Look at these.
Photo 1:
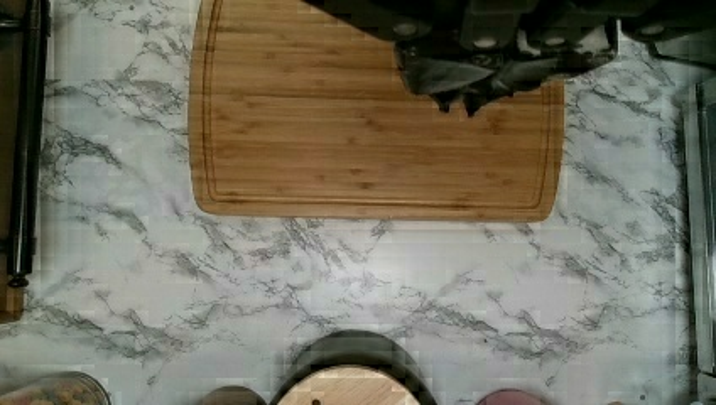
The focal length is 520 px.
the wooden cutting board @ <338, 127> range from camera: 586 mm.
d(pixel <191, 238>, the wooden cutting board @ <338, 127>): 208 mm.
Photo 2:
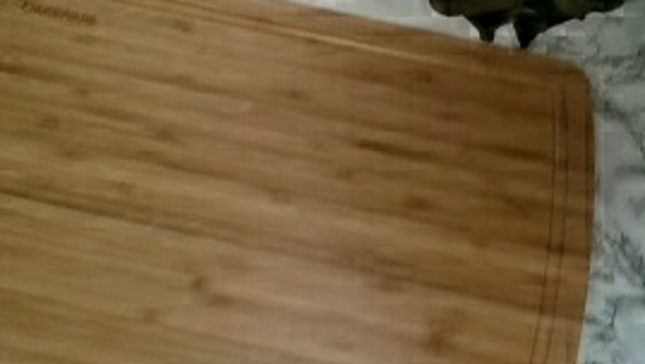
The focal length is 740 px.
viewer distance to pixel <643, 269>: 439 mm.
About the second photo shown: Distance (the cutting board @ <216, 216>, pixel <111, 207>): 62 mm.
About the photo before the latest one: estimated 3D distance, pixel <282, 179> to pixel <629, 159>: 400 mm.
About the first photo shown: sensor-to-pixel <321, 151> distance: 583 mm.
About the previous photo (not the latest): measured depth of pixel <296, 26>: 599 mm.
